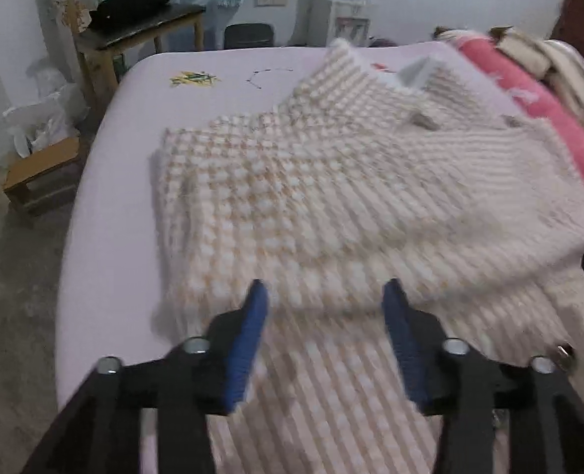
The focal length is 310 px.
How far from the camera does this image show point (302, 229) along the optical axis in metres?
0.177

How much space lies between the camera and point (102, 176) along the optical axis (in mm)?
225

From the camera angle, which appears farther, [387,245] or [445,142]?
[445,142]

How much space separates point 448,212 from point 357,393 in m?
0.123

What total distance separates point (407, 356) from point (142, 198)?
0.689 ft

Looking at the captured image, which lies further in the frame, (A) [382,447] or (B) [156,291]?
(B) [156,291]

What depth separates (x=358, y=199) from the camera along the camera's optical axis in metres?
0.188

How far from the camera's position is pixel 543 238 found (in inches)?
6.98

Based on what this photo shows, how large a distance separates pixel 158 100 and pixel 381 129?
0.778ft

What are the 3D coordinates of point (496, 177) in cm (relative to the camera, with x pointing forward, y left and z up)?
(22.3, -18.0, 5.1)

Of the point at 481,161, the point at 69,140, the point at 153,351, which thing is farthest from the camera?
the point at 69,140

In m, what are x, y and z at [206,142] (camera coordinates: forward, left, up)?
(0.215, 0.065, 0.069)

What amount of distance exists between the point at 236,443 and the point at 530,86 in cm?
58.7

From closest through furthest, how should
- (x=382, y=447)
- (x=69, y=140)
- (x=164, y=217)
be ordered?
1. (x=382, y=447)
2. (x=164, y=217)
3. (x=69, y=140)

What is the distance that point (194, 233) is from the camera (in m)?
0.173

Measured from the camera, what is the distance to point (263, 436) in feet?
0.422

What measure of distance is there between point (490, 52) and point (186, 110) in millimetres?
524

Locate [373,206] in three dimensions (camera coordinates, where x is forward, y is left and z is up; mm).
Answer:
(182, -50, 18)

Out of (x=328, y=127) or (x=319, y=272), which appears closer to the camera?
(x=319, y=272)

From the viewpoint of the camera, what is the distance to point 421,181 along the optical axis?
200mm

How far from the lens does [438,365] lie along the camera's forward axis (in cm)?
6.5

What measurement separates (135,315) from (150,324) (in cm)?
1.2

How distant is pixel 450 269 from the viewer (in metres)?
0.157
